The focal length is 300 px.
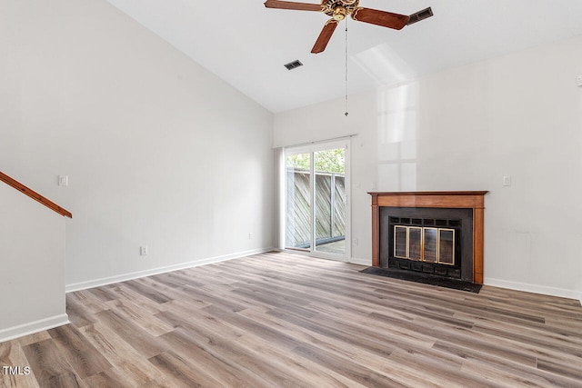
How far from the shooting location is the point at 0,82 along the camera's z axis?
3.33m

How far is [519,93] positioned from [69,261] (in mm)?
5948

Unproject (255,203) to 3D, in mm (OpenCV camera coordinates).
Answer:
(-711, 203, 6129)

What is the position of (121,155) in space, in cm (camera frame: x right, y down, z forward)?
(-237, -53, 422)

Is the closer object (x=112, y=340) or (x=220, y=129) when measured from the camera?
(x=112, y=340)

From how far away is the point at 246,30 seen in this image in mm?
4164

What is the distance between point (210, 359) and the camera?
2158 mm

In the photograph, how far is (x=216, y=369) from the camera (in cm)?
204

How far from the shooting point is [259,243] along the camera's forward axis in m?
6.21

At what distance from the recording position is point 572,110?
3408 mm

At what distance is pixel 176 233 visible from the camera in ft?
15.8

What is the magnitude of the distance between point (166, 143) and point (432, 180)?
404cm

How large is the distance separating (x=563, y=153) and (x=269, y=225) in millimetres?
4780

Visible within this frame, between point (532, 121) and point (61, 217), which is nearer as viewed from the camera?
point (61, 217)

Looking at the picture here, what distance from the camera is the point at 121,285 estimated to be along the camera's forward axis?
399 centimetres

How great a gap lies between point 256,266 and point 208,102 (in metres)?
2.96

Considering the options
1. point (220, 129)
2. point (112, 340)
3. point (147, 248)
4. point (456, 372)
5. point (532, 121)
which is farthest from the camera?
point (220, 129)

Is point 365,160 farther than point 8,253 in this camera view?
Yes

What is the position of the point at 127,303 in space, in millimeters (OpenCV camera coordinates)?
(-1790, 1197, 3311)

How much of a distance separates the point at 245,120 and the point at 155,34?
2034 mm

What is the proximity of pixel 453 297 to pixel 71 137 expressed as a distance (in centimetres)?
498

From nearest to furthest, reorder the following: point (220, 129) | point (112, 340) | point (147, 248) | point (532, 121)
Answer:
point (112, 340)
point (532, 121)
point (147, 248)
point (220, 129)

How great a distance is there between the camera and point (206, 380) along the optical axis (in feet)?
6.28
